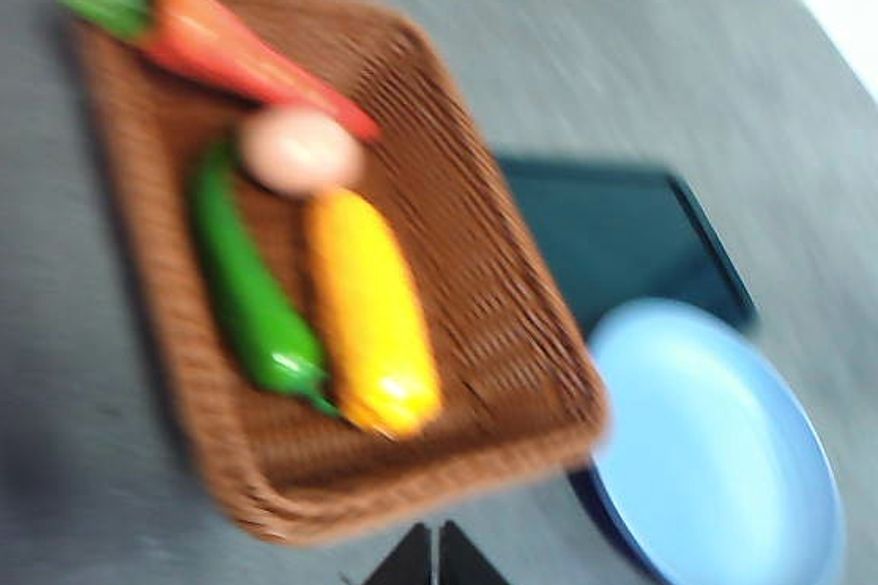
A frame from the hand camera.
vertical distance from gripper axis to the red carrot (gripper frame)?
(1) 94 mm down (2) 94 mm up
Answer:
(2) 94 mm up
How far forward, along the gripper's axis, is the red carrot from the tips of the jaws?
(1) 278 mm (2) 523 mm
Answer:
(1) 278 mm
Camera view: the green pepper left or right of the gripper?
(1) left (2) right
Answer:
(1) left
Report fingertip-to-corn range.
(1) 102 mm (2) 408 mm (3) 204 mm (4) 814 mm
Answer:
(3) 204 mm
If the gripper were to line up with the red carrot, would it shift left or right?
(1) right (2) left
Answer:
(2) left
